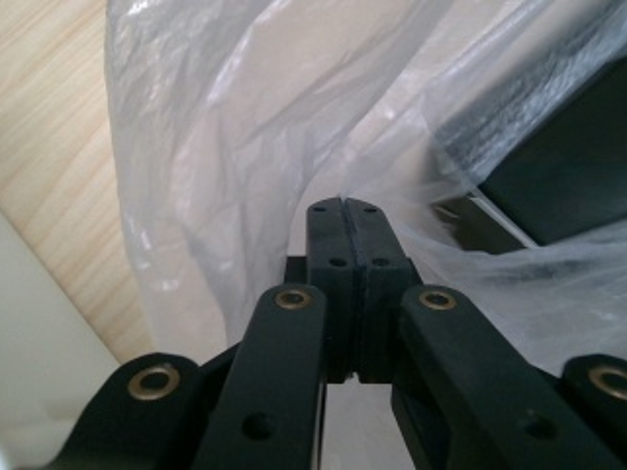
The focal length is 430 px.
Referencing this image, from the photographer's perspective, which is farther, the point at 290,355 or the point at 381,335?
the point at 381,335

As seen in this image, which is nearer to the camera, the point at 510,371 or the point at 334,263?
the point at 510,371

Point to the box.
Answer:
(602,147)

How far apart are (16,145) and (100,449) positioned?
0.180 meters

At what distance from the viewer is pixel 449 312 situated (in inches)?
2.85

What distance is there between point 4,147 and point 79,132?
35mm

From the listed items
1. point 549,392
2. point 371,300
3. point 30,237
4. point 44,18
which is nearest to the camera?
point 549,392

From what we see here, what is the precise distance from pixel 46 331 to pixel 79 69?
4.96 inches

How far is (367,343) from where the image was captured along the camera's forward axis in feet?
0.282

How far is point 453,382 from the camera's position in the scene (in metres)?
0.057

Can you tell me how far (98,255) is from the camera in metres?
0.161

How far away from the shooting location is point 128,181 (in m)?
0.169

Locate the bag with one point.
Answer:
(220, 147)

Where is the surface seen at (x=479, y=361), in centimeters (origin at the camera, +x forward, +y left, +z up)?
(6.0, -2.4, -1.8)

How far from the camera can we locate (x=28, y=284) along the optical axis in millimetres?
137

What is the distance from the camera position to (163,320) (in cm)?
15.0

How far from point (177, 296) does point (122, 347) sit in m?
0.026

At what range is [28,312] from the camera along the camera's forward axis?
0.396ft

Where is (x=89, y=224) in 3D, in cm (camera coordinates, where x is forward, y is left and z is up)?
(16.6, 8.8, 0.4)
